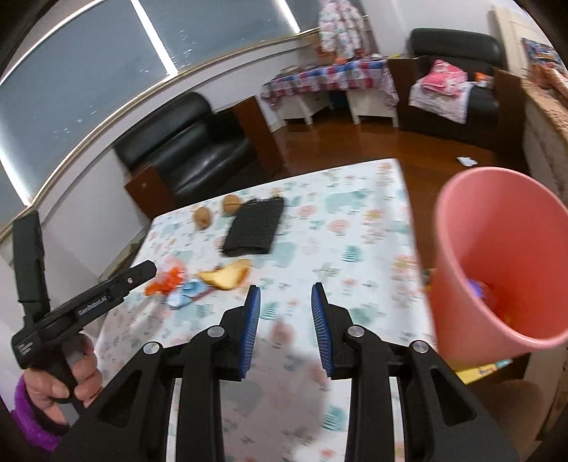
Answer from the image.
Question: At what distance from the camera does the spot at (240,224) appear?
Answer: 311 mm.

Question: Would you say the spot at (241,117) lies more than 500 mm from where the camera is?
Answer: Yes.

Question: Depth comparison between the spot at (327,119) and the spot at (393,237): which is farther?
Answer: The spot at (327,119).

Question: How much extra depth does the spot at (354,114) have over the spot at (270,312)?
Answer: 1347 mm.

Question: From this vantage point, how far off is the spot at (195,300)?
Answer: 266 mm.

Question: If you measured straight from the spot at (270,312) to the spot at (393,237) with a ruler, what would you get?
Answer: 153 mm.

